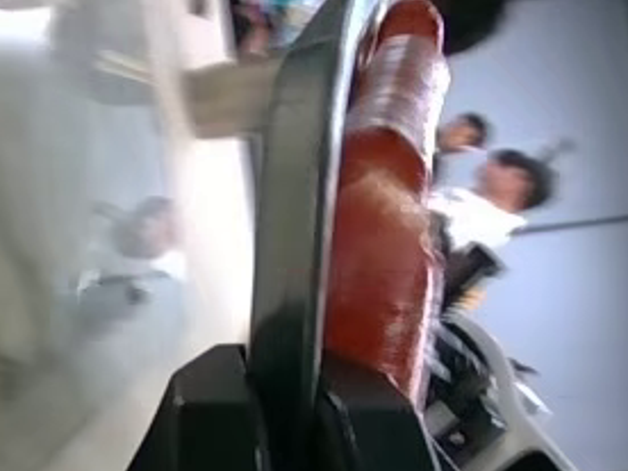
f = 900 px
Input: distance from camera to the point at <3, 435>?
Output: Roughly 7.5 in.
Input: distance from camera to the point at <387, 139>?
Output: Roughly 4.8 in.
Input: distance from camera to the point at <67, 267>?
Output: Roughly 9.1 in.
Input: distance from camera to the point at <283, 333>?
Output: Roughly 3.1 in.
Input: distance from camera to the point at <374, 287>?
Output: Roughly 4.0 in.
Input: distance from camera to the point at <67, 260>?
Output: Roughly 9.2 in.
